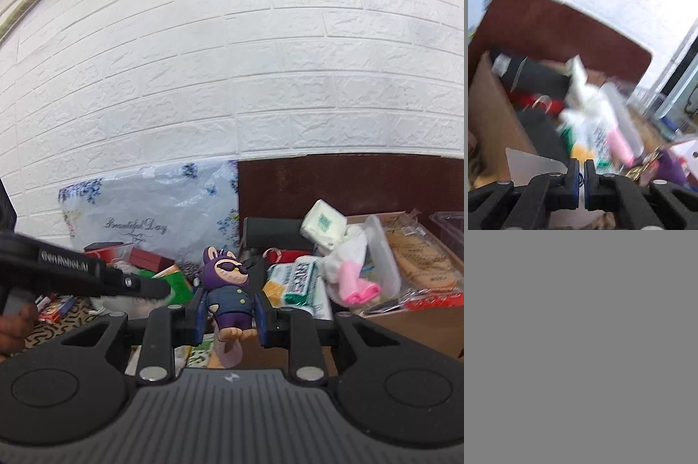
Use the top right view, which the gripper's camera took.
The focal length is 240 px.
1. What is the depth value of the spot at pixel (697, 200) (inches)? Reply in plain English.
The camera is separated from the spot at pixel (697, 200) by 3.0 inches.
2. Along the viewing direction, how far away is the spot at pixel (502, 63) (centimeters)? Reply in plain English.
The distance from the camera to the spot at pixel (502, 63) is 31.3 centimeters.
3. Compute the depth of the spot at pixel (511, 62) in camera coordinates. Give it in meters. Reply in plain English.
From where the picture was taken, the spot at pixel (511, 62) is about 0.298 meters away.
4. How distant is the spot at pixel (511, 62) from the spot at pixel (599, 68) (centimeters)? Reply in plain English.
A string stretched from the spot at pixel (599, 68) to the spot at pixel (511, 62) would measure 29.0 centimeters.
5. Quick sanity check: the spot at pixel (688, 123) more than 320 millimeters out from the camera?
yep
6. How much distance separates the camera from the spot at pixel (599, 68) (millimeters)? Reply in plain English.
From the lens, the spot at pixel (599, 68) is about 553 millimeters away.
